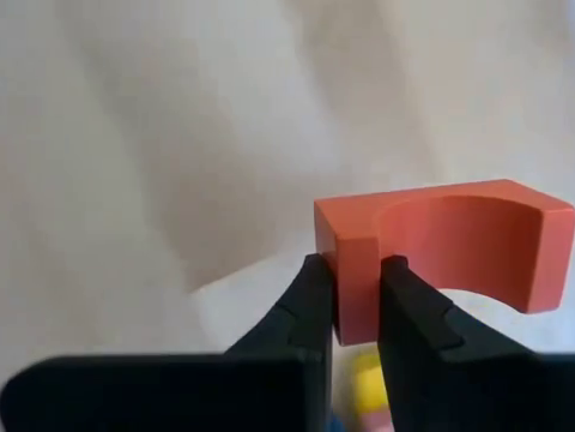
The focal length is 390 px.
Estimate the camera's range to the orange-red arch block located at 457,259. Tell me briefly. Looking through the camera, the orange-red arch block located at 457,259 is about 10.4 cm away.
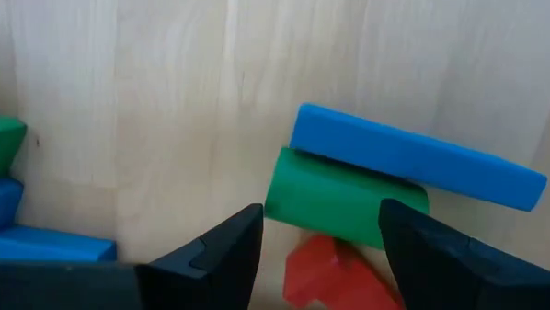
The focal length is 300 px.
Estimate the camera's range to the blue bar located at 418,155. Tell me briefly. Looking through the camera, the blue bar located at 418,155 is about 10.6 cm away.
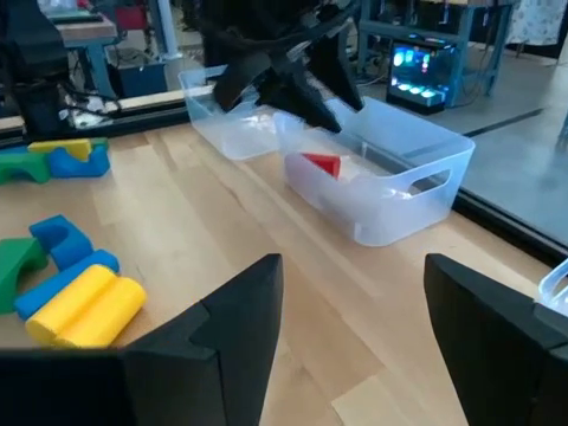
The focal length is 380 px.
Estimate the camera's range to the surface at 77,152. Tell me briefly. Looking through the camera, the surface at 77,152 is about 53.2 cm away.
